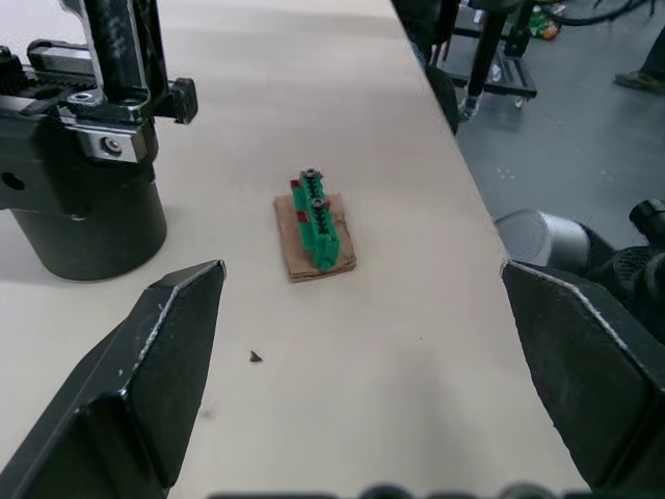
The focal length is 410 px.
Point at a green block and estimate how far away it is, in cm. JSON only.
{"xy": [319, 238], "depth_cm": 15.4}
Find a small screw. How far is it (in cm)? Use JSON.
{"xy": [109, 146], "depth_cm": 11.4}
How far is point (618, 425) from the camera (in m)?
0.064
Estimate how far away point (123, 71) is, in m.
0.110
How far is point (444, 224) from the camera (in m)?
0.190
